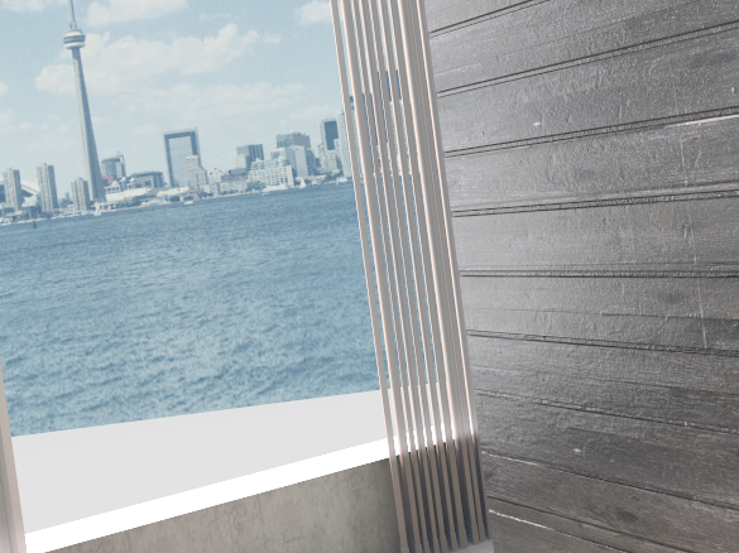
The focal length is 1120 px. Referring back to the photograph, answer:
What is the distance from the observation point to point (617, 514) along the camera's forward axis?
2079 mm

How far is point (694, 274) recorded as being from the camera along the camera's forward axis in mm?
1839

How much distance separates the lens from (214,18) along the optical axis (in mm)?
30962

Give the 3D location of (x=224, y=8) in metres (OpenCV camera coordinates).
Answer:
(-4.07, -7.52, 30.93)

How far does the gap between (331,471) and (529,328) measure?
857 millimetres

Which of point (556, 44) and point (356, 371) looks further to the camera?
point (356, 371)

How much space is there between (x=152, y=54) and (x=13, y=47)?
391 cm

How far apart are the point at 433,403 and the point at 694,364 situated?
1119 mm

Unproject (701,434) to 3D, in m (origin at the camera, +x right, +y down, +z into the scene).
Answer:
(0.54, 0.26, 1.88)

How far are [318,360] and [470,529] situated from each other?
2894 cm

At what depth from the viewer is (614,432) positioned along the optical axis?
6.73ft

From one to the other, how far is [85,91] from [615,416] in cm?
3062

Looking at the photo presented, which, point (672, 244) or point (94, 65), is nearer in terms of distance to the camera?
point (672, 244)

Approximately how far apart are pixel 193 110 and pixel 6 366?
9013mm

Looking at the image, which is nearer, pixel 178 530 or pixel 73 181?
pixel 178 530

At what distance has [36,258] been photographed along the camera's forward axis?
31325 millimetres

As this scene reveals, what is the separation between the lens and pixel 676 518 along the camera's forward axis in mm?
1954

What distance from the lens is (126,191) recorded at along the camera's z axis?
3126 centimetres

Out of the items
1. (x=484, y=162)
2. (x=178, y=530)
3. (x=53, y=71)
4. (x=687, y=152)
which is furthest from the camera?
(x=53, y=71)

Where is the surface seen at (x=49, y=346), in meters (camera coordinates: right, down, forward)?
(-9.07, 1.99, 31.54)

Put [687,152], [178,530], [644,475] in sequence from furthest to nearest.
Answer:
[178,530] → [644,475] → [687,152]

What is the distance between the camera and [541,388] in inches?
86.8

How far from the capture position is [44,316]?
31.4 m
